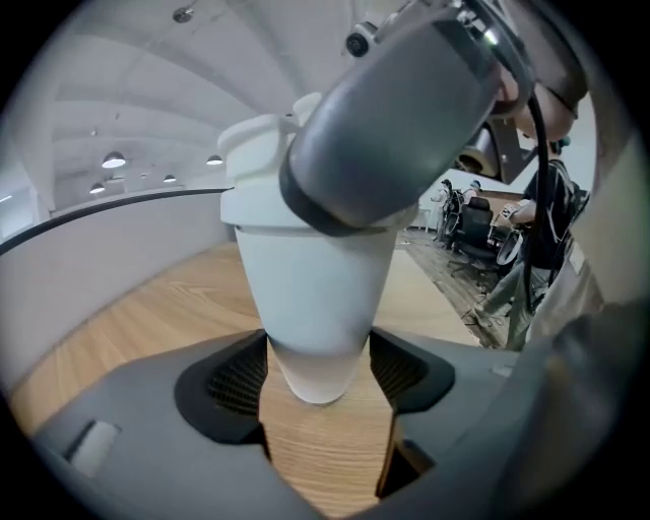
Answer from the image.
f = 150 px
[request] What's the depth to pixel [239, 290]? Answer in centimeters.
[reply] 31.1
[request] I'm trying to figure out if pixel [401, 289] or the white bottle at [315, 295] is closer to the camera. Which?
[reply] white bottle at [315, 295]
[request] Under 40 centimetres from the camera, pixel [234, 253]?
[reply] nope
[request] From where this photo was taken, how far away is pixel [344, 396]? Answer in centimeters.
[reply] 13.0
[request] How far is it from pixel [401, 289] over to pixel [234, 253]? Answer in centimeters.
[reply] 55.0
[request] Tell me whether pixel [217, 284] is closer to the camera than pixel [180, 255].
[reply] yep
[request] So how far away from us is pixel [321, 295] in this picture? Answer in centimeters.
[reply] 5.3
